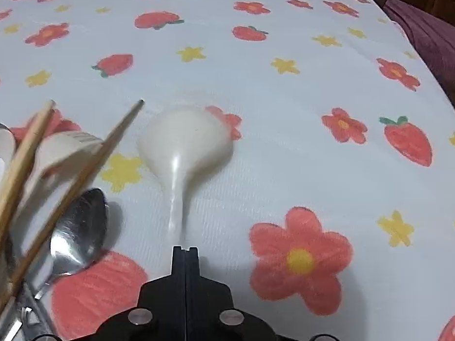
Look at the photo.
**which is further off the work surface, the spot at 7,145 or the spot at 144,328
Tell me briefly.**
The one that's higher is the spot at 144,328.

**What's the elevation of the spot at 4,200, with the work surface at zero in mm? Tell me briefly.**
Measured up from the work surface, the spot at 4,200 is at 18 millimetres.

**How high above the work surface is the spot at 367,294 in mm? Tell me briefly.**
Measured up from the work surface, the spot at 367,294 is at 0 millimetres.

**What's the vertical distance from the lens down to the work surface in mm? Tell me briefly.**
The lens's height over the work surface is 135 millimetres.

